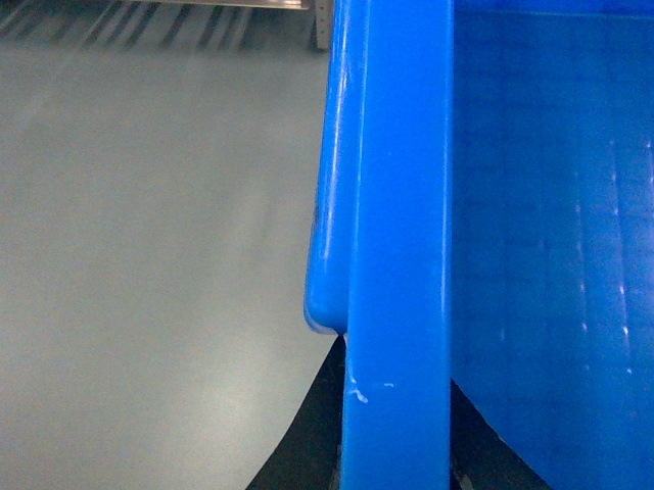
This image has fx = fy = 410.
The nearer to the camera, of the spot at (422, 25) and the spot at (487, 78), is the spot at (422, 25).
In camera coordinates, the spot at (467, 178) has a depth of 22.6 cm.
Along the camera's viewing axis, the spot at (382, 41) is 7.0 cm out.
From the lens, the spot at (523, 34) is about 24.8 cm away.
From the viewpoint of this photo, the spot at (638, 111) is 24.0 cm away.
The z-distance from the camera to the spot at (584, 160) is 22.7 cm.
